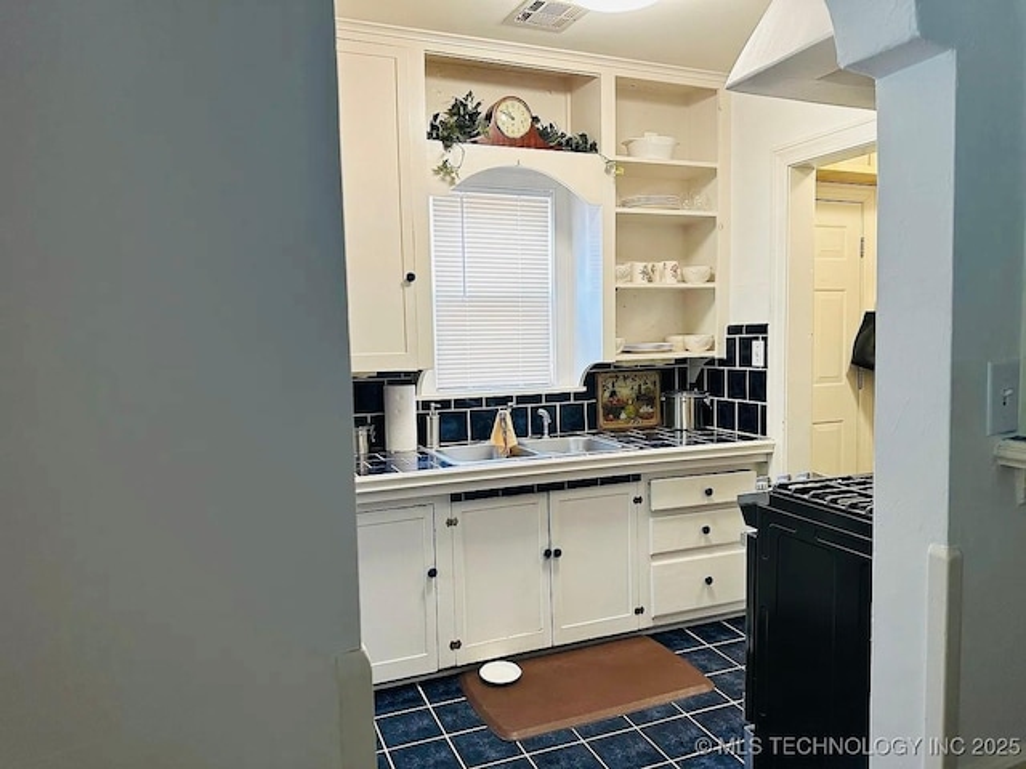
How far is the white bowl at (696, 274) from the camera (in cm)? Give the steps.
Opposite edges: (680, 275), (712, 274)
True span ≈ 15.7 cm
Span in pixels = √((712 - 680)² + (275 - 274)²) = 32 px
Focal length ≈ 730 px
Depth = focal length · true span / span in pixels = 730 · 15.7 / 32 = 358.2 cm
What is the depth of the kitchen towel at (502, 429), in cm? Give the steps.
Opposite edges: (498, 409), (510, 455)
True span ≈ 21.4 cm
Span in pixels = √((510 - 498)² + (455 - 409)²) = 48 px
Depth = focal length · true span / span in pixels = 730 · 21.4 / 48 = 325.5 cm
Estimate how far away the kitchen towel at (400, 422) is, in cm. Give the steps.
Opposite edges: (399, 384), (401, 452)
True span ≈ 29.5 cm
Span in pixels = √((401 - 399)² + (452 - 384)²) = 68 px
Depth = focal length · true span / span in pixels = 730 · 29.5 / 68 = 316.7 cm
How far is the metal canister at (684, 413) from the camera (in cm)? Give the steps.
Opposite edges: (662, 410), (712, 410)
True span ≈ 25.3 cm
Span in pixels = 712 - 662 = 50 px
Depth = focal length · true span / span in pixels = 730 · 25.3 / 50 = 369.4 cm
